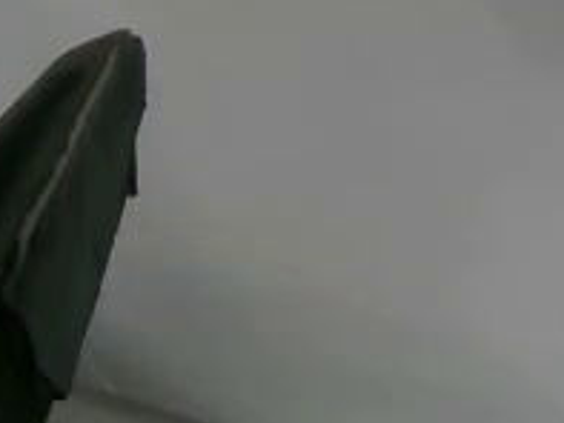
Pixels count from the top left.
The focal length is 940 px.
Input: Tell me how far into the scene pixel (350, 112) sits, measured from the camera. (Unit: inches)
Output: around 12.5 in
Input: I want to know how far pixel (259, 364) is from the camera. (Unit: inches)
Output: around 21.4 in
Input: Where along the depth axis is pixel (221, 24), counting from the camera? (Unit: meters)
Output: around 0.309 m
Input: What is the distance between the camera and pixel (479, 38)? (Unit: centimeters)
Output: around 26.1 cm
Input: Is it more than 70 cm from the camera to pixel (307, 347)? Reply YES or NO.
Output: NO
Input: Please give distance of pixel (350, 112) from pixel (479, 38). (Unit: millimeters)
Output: around 67 mm
